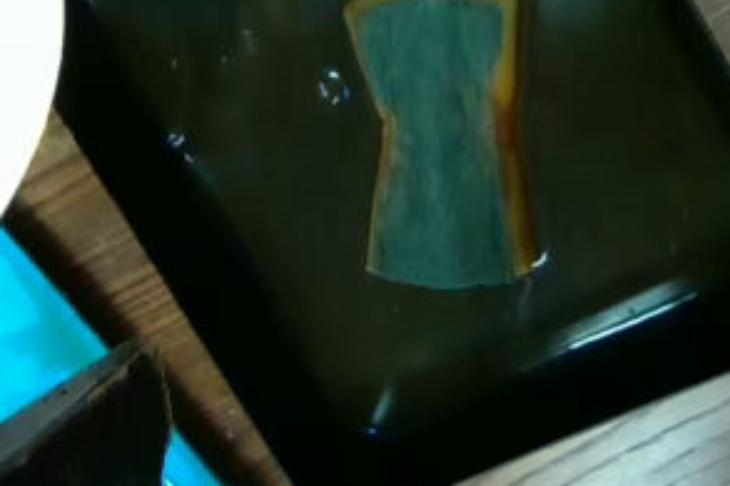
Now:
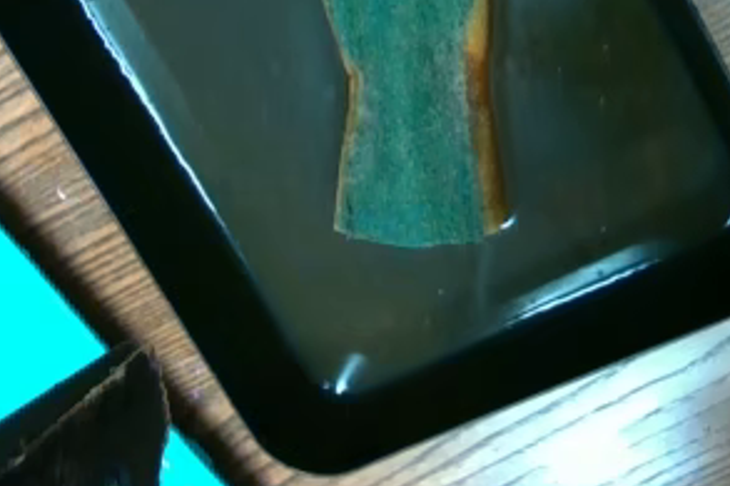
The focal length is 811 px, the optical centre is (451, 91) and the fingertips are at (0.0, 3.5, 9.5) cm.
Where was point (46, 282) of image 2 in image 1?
[83, 324]
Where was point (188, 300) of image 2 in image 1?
[220, 340]
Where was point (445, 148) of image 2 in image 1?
[476, 190]
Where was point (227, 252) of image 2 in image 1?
[261, 293]
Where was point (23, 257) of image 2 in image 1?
[62, 299]
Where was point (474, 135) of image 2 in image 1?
[503, 178]
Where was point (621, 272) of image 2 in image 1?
[652, 311]
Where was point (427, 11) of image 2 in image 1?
[456, 58]
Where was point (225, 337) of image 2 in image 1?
[257, 376]
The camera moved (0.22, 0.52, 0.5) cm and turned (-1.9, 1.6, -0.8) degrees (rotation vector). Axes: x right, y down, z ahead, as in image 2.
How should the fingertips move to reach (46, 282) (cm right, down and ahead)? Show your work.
In image 1: (83, 324)
Lens distortion: small, but there's too little parallax to triangulate reliably
Depth by eye ≈ 30.1 cm
Right of the camera ≈ -15.2 cm
Down from the camera ≈ 7.2 cm
From the fingertips = (right, down, depth) − fingertips = (-15.2, 7.2, 30.1) − (0.0, 3.5, 9.5) = (-15.2, 3.7, 20.6) cm
Would closing now pinch that exact spot? no
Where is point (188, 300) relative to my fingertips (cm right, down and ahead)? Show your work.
In image 1: (220, 340)
Lens distortion: small
Without the rotation = (220, 340) rotated by (1.9, -1.6, 0.8) degrees = (194, 309)
Parallax in y = 309 − 300 = 9 px, too small to triangulate
Depth by eye ≈ 26.8 cm
Right of the camera = (x − centre x) × depth ÷ focal length = (188 − 451) × 26.8 ÷ 811 = -8.7 cm
Down from the camera = (y − centre y) × depth ÷ focal length = (300 − 91) × 26.8 ÷ 811 = 6.9 cm
From the fingertips = (right, down, depth) − fingertips = (-8.7, 6.9, 26.8) − (0.0, 3.5, 9.5) = (-8.7, 3.4, 17.3) cm
Would closing now pinch that exact spot? no
